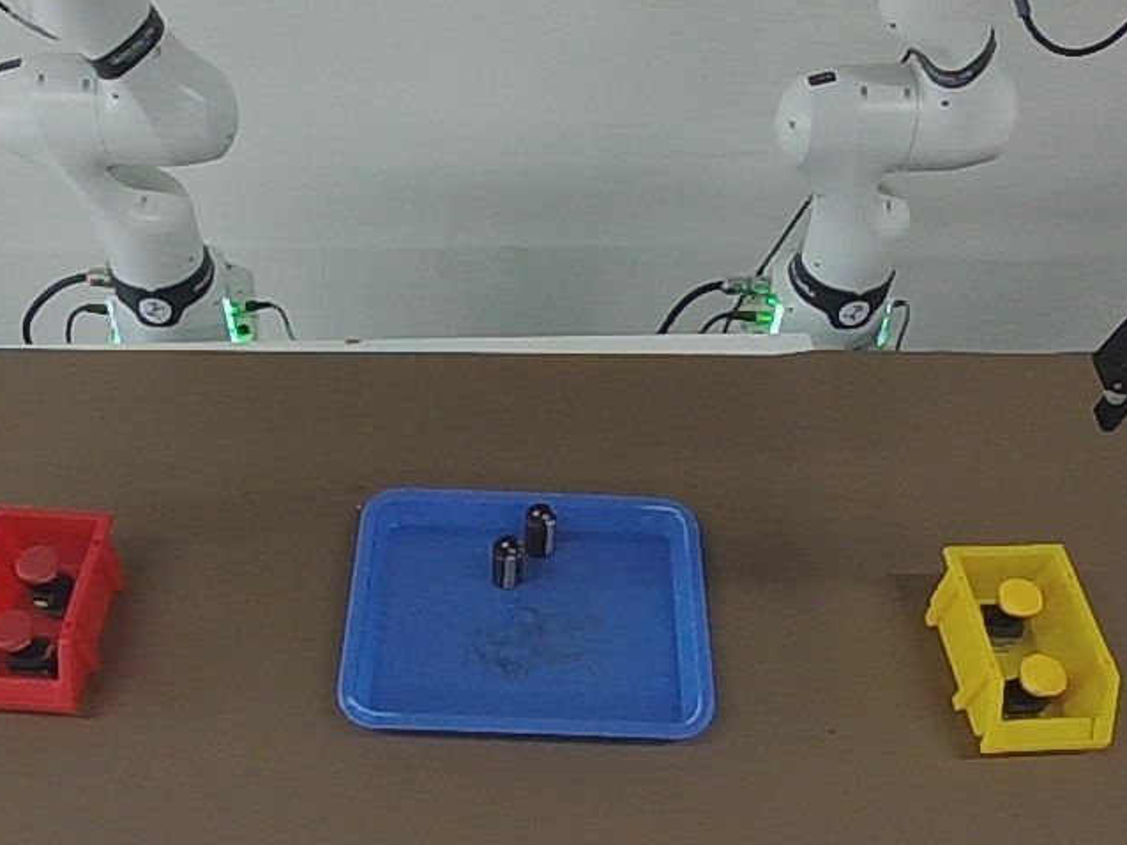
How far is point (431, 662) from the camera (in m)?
1.00
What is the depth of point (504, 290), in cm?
197.2
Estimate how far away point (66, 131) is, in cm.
109.7
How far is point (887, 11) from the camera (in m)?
1.04
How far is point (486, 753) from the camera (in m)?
0.95
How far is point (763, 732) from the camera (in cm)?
97.1
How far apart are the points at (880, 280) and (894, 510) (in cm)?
33.6
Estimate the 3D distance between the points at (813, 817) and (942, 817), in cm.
10.9
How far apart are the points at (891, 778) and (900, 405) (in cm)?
45.8
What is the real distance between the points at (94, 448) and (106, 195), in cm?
27.4
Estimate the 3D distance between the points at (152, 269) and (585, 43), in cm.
77.0
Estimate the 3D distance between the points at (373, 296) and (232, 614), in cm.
106.6
